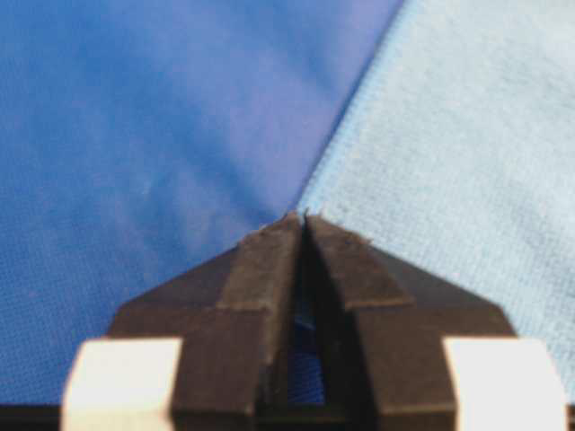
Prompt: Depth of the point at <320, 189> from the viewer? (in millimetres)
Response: 170 mm

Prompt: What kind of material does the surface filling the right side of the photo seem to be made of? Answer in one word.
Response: Fabric

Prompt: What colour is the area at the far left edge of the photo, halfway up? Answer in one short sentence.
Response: It is blue.

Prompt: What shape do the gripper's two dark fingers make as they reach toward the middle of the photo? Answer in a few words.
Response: Tapering to a point

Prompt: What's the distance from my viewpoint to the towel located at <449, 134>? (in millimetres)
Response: 178 mm

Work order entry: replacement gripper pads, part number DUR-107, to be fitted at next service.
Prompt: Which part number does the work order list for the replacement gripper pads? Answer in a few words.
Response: DUR-107

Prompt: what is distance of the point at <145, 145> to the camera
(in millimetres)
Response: 162 mm

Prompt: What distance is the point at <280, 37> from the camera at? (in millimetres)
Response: 175 mm

